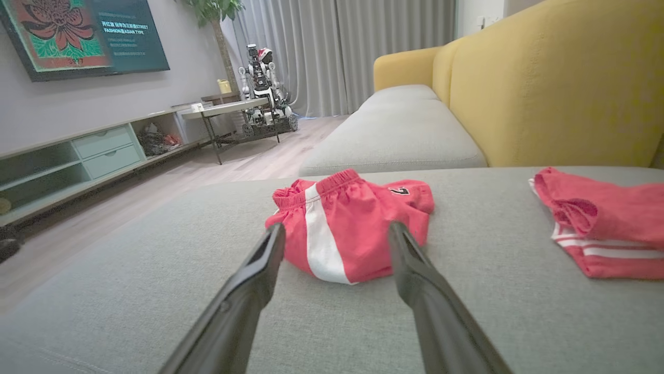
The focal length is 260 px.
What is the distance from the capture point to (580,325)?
7.96 inches

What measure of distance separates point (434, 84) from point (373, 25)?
1.691 m

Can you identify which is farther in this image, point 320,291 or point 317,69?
point 317,69

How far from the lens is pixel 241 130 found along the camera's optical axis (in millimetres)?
3397

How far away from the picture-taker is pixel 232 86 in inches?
133.90

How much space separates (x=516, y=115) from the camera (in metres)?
0.587

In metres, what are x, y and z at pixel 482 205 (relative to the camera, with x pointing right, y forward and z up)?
(0.213, 0.363, -0.026)

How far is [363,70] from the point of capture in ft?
12.164

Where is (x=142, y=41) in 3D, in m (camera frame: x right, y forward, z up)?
(-1.840, 2.441, 1.416)

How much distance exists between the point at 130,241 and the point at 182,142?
243.8 cm

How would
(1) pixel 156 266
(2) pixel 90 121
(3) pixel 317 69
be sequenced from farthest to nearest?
(3) pixel 317 69 > (2) pixel 90 121 > (1) pixel 156 266

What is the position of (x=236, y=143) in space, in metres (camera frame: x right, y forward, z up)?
(-1.045, 2.847, 0.486)

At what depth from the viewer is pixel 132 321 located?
296 millimetres

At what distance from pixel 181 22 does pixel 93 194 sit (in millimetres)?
2163

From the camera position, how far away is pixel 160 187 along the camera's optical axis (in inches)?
79.59

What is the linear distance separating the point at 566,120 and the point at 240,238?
68.6cm

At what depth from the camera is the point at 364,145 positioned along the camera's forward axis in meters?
0.839

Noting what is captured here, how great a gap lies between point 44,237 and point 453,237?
7.446ft

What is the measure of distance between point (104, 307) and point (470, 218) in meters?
0.487

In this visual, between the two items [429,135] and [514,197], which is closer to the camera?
[514,197]

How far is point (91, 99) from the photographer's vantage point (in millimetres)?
2071

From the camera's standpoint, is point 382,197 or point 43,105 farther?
point 43,105

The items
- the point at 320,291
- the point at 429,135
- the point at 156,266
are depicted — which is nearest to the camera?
the point at 320,291
